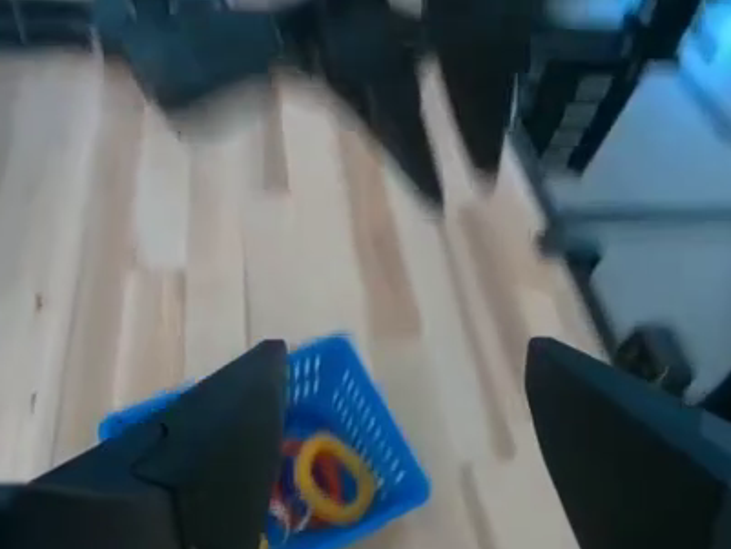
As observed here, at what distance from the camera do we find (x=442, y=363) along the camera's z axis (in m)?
0.440

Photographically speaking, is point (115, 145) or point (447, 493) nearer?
point (447, 493)

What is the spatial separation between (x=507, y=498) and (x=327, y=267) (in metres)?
0.216

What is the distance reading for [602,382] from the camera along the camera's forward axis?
0.085 m

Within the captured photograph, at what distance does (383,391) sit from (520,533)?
12.5 centimetres

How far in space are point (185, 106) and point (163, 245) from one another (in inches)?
13.71

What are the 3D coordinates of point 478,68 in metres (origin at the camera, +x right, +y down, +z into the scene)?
(0.038, -0.070, 0.198)

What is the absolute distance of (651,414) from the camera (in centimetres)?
7.4

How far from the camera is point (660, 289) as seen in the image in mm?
1698

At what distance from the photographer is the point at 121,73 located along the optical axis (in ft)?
1.933

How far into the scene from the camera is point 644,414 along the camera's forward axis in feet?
0.243

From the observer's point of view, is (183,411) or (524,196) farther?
(524,196)

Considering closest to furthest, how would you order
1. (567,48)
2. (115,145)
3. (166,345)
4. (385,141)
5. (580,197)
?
(385,141)
(166,345)
(115,145)
(567,48)
(580,197)

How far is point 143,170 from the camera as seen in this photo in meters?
0.513

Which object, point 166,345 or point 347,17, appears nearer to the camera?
point 347,17

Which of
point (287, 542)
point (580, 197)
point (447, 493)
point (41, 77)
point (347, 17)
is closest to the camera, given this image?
point (347, 17)

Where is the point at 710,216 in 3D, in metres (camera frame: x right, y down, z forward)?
(1.123, -0.191, 1.920)

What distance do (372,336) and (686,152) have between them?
2.085 meters

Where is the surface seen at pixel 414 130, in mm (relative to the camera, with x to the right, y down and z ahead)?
(16, -48, 197)

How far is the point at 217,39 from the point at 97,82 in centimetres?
50.6

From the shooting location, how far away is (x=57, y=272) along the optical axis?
43.8 cm

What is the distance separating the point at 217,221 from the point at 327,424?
0.656ft

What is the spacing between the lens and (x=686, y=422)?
0.073 metres
